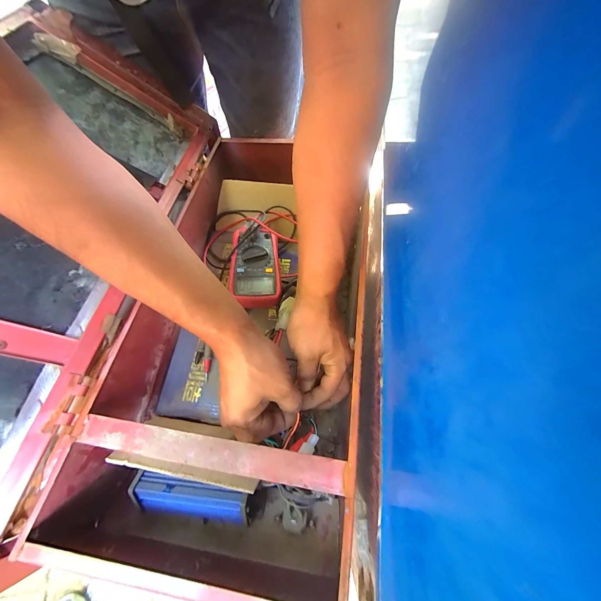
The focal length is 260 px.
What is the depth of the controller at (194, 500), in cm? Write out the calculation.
Edge pixels: (129, 488), (246, 507)
True span ≈ 13.7 cm
Span in pixels = sqrt((246 - 129)^2 + (507 - 488)^2) = 119 px
Distance = focal length * true span / span in pixels = 260 * 13.7 / 119 = 29.9 cm
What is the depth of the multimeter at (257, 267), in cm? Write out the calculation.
Edge pixels: (246, 226), (246, 308)
True span ≈ 12.5 cm
Span in pixels = 308 - 226 = 82 px
Distance = focal length * true span / span in pixels = 260 * 12.5 / 82 = 39.6 cm
